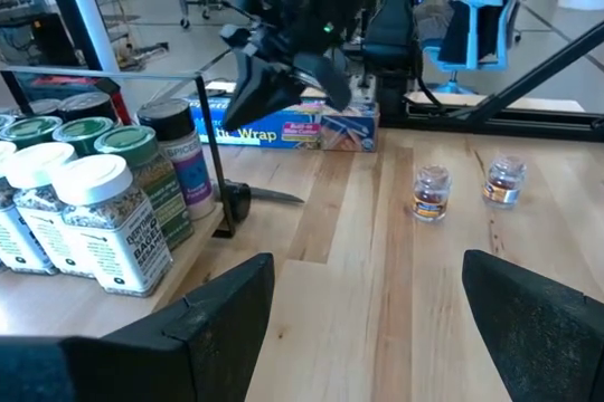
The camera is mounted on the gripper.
1. By how much, and which way, is the dark lid at column 164, row 115 off to the side of the gripper? Tell me briefly.
Should be 148 mm left.
2. The white-lidded jar at column 37, row 161: how far in front of the fingers, along the direction the hand points? Tell me briefly.
Looks like 149 mm.
3. What left-right shift would put the TCP in line with the white-lidded jar at column 37, row 161? Tell me briefly.
That's 217 mm left.
